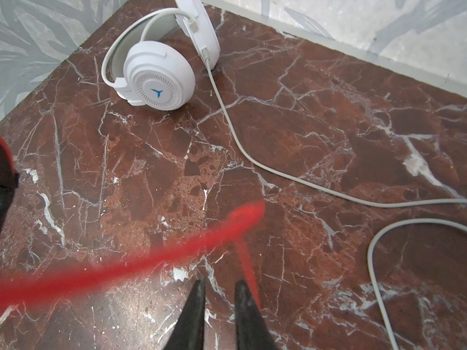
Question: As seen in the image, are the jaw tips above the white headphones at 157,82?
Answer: no

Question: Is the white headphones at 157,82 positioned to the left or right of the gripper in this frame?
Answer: left

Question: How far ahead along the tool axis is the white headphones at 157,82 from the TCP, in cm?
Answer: 23.3

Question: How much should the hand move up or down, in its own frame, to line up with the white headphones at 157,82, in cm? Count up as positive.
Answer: 7.4

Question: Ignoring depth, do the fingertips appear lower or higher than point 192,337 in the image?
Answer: higher

